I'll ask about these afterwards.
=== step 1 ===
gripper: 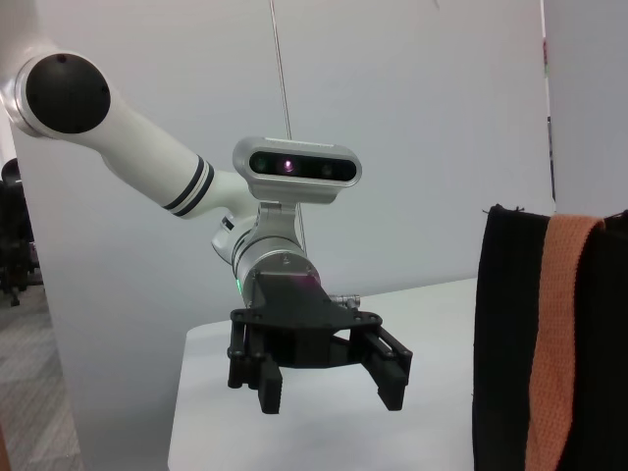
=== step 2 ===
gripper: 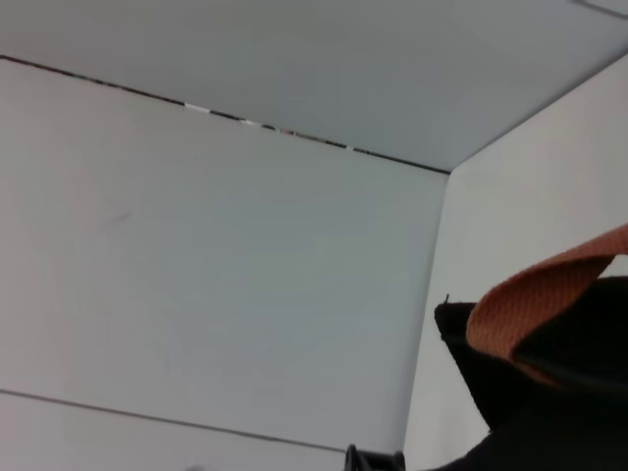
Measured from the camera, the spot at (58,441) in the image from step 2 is 737 mm away.
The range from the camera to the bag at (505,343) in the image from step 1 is 234 mm.
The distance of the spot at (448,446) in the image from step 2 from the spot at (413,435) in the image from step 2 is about 112 mm.
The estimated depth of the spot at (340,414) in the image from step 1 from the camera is 541 mm.
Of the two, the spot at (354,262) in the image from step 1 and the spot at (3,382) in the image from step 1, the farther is the spot at (3,382) in the image from step 1.
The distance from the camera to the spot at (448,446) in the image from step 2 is 655 mm.
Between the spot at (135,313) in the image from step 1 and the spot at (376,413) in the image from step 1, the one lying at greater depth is the spot at (135,313) in the image from step 1.
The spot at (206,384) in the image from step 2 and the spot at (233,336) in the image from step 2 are 69 mm apart.
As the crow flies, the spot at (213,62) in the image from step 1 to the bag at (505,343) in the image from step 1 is 733 mm.
